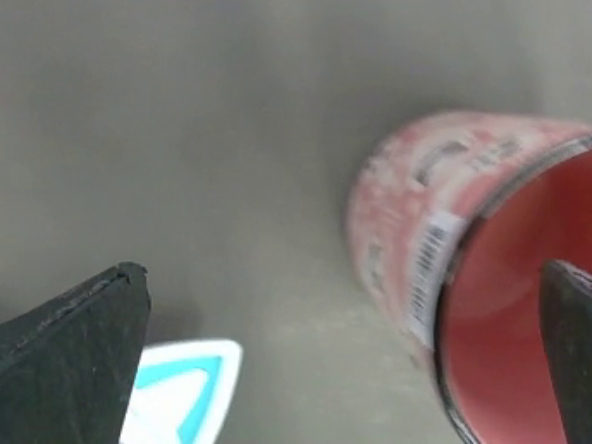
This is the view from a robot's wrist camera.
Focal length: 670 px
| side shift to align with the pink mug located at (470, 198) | 3 cm to the right. |
